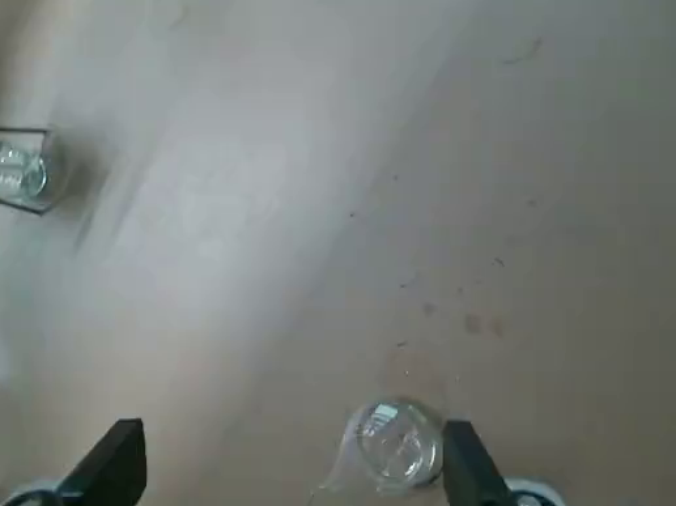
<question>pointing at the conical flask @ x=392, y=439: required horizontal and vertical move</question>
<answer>Right by 0.071 meters; down by 0.164 meters</answer>
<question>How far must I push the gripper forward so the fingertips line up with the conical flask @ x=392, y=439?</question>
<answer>0.306 meters</answer>
